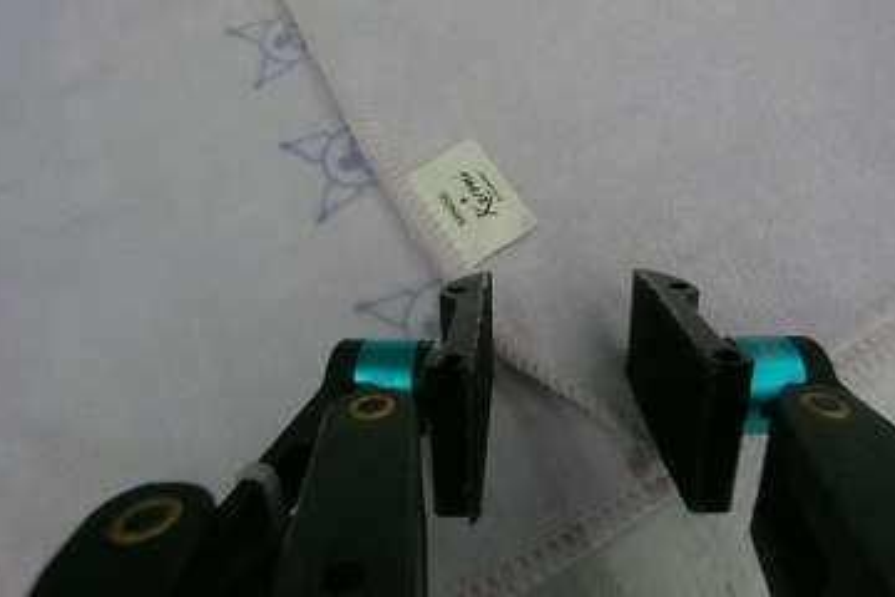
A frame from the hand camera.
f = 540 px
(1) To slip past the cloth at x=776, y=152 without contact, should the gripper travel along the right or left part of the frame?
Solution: left
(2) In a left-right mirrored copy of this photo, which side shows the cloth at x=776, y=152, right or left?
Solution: left
